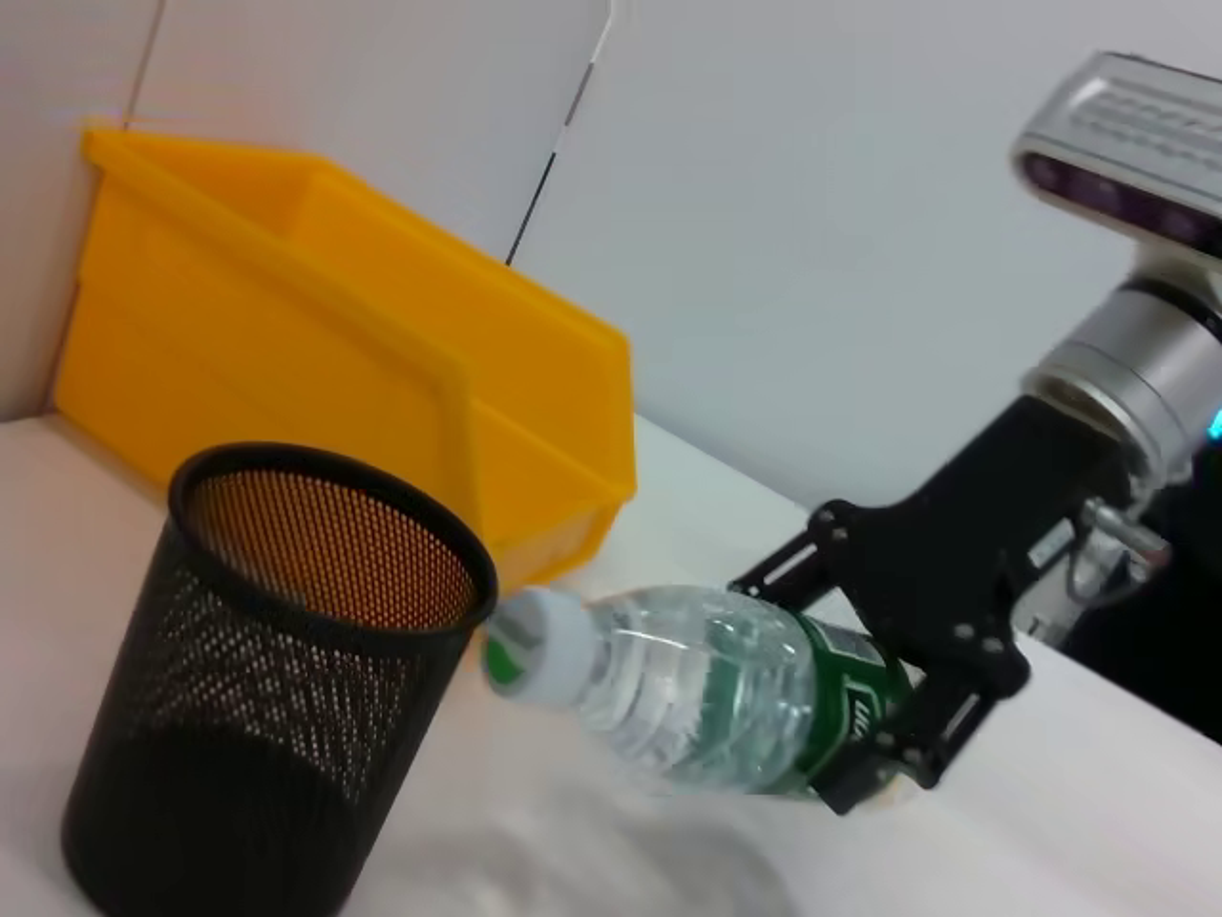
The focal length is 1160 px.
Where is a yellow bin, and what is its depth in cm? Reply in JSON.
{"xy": [264, 300], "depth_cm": 42.7}
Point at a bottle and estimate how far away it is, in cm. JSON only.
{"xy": [715, 688], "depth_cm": 31.8}
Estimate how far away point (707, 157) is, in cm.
80.3
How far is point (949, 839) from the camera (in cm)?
50.0
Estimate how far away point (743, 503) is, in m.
0.774
